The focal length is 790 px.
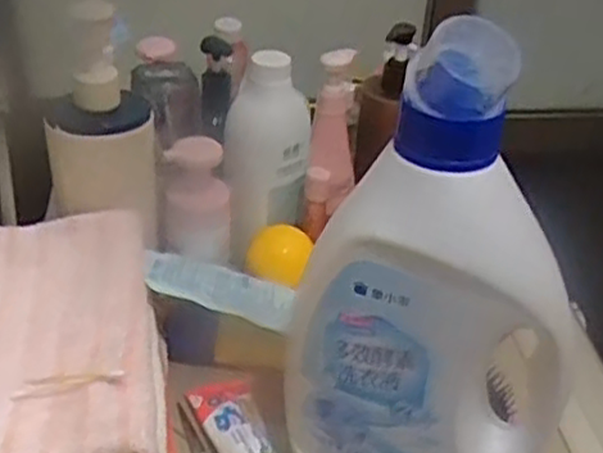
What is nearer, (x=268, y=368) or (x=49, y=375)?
(x=49, y=375)

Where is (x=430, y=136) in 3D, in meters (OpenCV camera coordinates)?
(0.070, -0.049, 0.433)

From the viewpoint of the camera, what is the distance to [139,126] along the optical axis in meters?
0.648

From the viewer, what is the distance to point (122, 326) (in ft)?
1.817

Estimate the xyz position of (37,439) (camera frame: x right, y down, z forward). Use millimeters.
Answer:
(-161, 130, 477)

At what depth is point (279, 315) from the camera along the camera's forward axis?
64.4cm

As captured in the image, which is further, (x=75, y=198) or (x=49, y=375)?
(x=75, y=198)

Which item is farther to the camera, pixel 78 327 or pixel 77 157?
pixel 77 157

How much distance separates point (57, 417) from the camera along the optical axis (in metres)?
0.490

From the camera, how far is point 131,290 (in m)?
0.587

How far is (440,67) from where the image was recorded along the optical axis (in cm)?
41.2

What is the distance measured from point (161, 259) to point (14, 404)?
0.206m

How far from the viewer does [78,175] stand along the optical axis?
2.101 feet

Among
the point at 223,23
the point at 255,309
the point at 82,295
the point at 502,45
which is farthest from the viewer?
the point at 223,23

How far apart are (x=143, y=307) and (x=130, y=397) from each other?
97 millimetres

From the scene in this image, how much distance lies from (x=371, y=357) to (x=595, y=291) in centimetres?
105.2

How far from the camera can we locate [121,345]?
53.8 cm

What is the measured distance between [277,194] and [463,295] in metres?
0.322

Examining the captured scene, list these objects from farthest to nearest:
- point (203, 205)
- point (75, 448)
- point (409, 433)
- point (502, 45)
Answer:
point (203, 205) → point (409, 433) → point (75, 448) → point (502, 45)

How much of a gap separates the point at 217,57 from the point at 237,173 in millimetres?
141

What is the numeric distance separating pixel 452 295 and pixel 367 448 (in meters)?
0.144

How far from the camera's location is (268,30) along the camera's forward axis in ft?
3.472

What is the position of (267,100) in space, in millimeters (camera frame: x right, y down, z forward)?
(-30, -112, 712)
